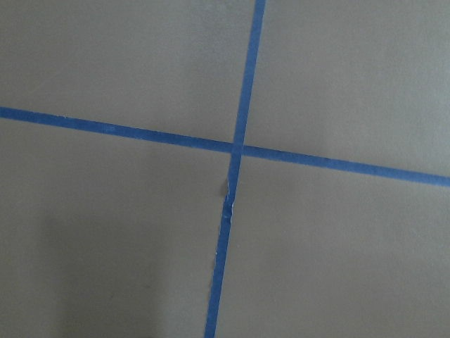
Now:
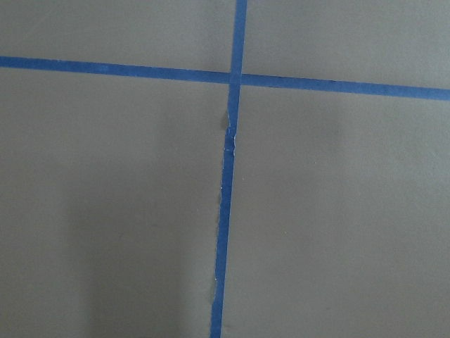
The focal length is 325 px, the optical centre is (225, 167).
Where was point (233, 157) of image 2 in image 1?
[229, 224]
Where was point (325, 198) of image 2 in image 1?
[315, 270]
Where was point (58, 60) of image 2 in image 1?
[64, 117]
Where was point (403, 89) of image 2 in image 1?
[390, 170]
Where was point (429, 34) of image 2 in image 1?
[416, 122]
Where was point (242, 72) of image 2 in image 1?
[244, 143]
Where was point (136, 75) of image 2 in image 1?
[142, 138]
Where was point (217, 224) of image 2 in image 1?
[209, 290]
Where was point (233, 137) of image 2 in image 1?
[231, 205]
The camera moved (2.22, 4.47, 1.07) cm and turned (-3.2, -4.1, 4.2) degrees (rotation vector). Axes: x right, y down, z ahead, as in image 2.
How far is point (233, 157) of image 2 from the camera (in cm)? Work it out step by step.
Match in image 1: (229, 224)
Lens distortion: small
Without the rotation = (229, 224) rotated by (3.2, 4.1, -4.2) degrees = (256, 204)
Disparity in y = 204 − 157 = 47 px
Pixels from centre = 204 − 167 = 37 px
Depth = (focal length × move down − pixels from centre × move ahead) / disparity = (325 × 4.47 − 37 × 1.07) / 47 = (1452.75 − 39.59) / 47 = 1413.16 / 47 = 30.1 cm
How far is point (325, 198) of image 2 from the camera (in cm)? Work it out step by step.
Match in image 1: (315, 270)
Lens distortion: small
Without the rotation = (315, 270) rotated by (3.2, 4.1, -4.2) degrees = (346, 245)
Disparity in y = 245 − 198 = 47 px
Pixels from centre = 245 − 167 = 78 px
Depth = (focal length × move down − pixels from centre × move ahead) / disparity = (325 × 4.47 − 78 × 1.07) / 47 = (1452.75 − 83.46) / 47 = 1369.29 / 47 = 29.1 cm
